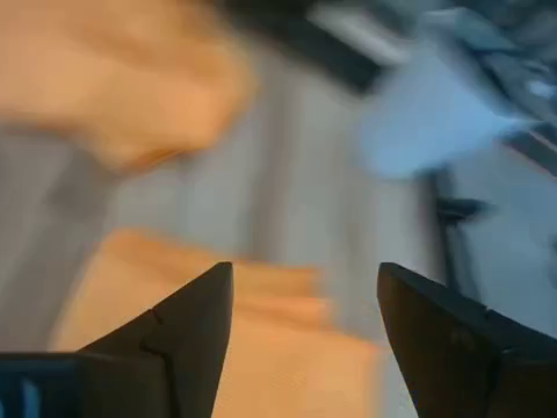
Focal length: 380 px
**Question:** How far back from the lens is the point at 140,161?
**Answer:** Depth: 26.7 centimeters.

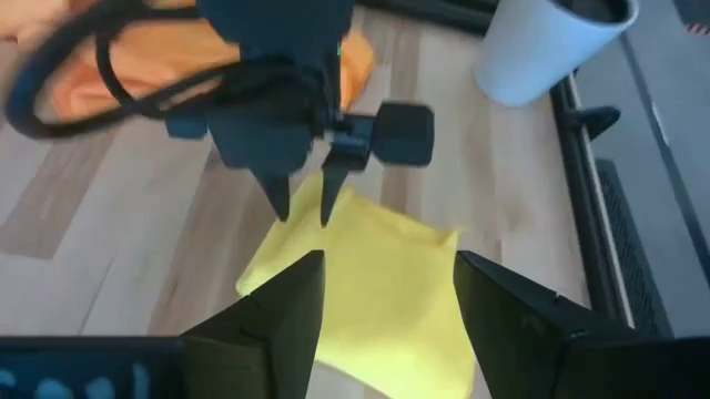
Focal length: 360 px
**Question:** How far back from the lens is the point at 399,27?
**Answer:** Depth: 49.4 centimeters.

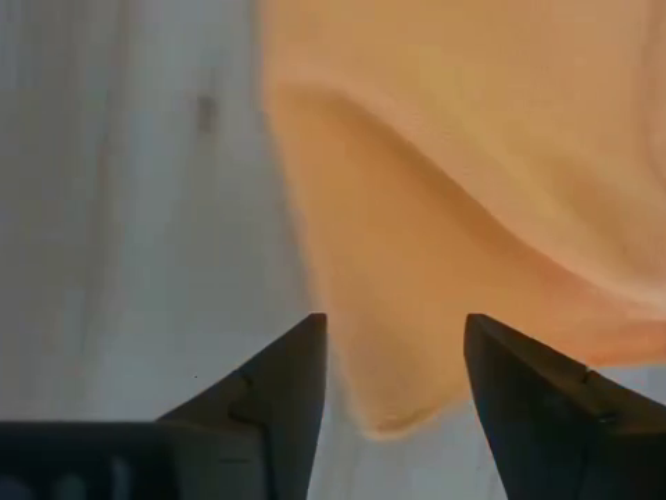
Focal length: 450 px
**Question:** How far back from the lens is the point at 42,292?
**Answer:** Depth: 13.2 centimeters.

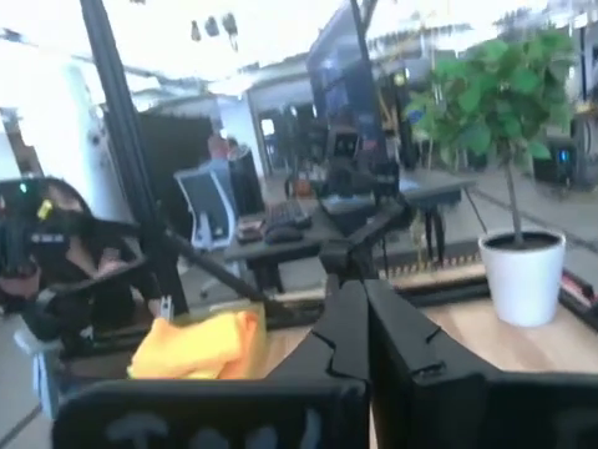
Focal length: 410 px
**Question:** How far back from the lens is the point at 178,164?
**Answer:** Depth: 332.2 centimeters.

